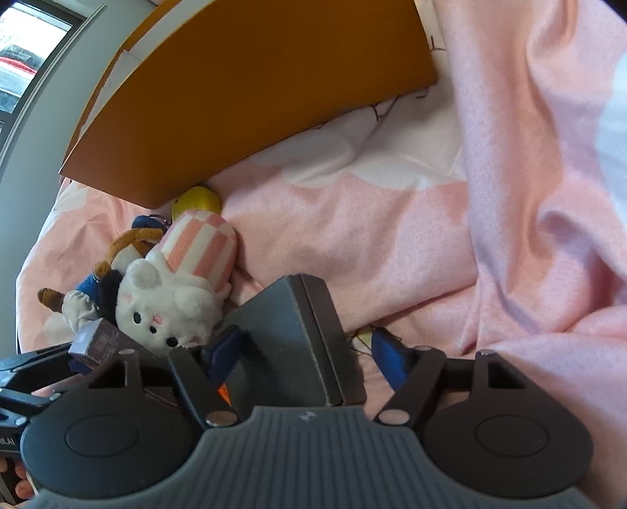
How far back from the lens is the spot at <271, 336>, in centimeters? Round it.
13 cm from the camera.

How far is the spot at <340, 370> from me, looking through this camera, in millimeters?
116 mm or so.

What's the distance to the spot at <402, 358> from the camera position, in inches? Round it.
4 in or so.

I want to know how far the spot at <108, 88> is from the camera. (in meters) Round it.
It's about 0.23 m away.

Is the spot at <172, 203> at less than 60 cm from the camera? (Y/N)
Y

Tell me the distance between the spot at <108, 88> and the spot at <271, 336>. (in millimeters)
About 333 mm, straight-line.

